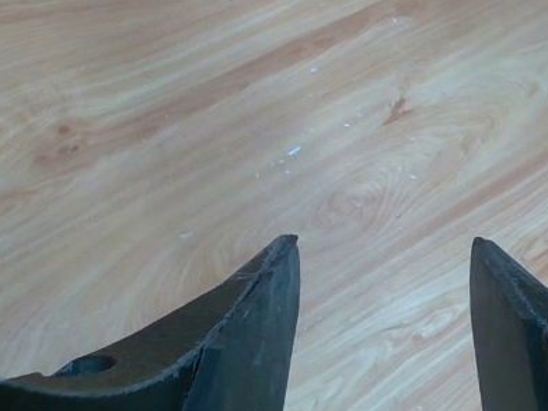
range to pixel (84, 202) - 0.345 m
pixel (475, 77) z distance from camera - 0.400 m
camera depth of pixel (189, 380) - 0.071 m
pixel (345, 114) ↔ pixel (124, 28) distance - 0.137 m
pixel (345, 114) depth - 0.379 m
